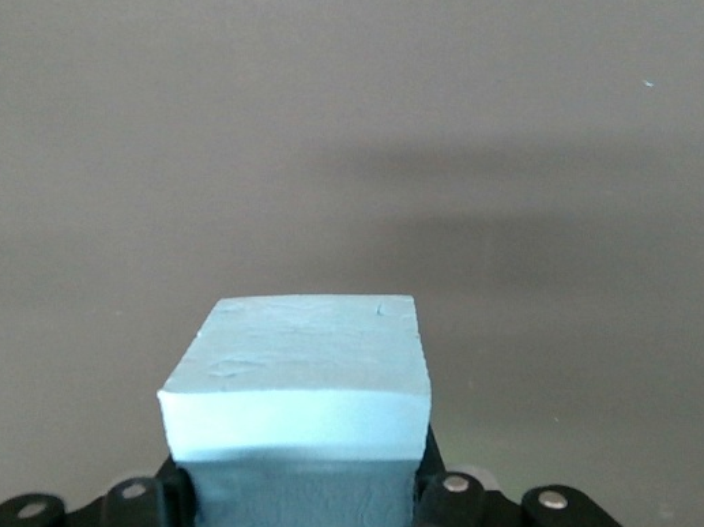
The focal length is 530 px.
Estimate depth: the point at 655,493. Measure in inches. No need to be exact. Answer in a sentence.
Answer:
The point at 655,493 appears at a camera distance of 26 inches.
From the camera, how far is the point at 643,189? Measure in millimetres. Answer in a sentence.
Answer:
The point at 643,189 has a depth from the camera of 496 millimetres.
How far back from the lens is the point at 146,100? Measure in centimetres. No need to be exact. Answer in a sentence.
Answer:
The range from the camera to the point at 146,100 is 46 centimetres.
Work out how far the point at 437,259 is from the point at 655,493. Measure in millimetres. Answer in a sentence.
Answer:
The point at 655,493 lies at a distance from the point at 437,259 of about 442 millimetres.
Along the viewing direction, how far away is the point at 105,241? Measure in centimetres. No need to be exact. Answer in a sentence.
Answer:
The point at 105,241 sits 52 centimetres from the camera.
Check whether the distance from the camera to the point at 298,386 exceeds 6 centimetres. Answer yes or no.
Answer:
Yes
